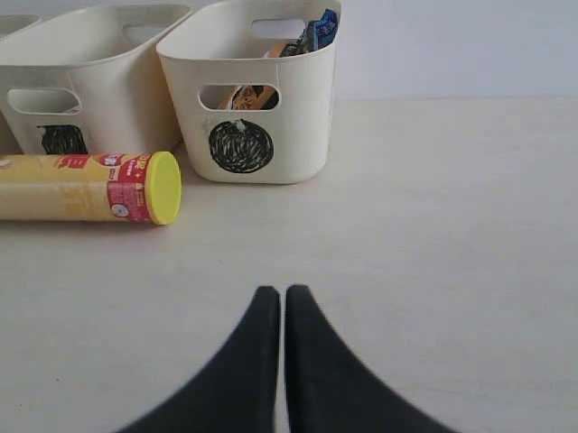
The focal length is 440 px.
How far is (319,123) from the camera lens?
1.504ft

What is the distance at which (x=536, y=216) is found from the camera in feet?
1.370

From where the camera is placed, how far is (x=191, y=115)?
0.446m

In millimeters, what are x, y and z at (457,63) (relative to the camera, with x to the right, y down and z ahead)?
(235, -185, 620)

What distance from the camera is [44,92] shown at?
0.478 m

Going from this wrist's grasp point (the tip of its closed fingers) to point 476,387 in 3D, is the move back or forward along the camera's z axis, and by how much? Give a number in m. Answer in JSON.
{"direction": "forward", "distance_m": 0.163}

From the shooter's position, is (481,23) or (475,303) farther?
(481,23)

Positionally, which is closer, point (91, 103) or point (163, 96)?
point (91, 103)

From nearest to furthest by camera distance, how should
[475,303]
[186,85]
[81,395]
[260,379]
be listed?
[260,379] → [81,395] → [475,303] → [186,85]

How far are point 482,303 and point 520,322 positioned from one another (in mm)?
27

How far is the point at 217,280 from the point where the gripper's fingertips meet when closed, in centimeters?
26.5

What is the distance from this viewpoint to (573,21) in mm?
571

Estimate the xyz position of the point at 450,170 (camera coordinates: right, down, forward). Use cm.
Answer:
(17.9, -3.0, 49.0)

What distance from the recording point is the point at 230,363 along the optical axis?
0.078 metres

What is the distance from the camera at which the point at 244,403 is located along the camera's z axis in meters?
0.065

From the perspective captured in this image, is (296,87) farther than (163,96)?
No

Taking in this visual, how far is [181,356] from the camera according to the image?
1.038ft

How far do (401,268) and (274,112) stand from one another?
186 millimetres

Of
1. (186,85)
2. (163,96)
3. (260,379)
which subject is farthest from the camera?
(163,96)

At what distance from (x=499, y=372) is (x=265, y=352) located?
0.265 m

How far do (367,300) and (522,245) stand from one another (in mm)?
151

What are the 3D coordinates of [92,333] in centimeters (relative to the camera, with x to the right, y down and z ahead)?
(-14.7, 10.3, 33.8)

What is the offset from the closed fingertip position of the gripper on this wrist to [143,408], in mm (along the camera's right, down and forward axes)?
(-91, 103, 166)

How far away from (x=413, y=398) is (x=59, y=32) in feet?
1.926

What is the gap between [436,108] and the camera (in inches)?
24.46

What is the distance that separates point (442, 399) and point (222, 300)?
17.3 centimetres

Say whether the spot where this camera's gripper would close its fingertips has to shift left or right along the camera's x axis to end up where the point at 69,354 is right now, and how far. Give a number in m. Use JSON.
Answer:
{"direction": "left", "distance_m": 0.157}
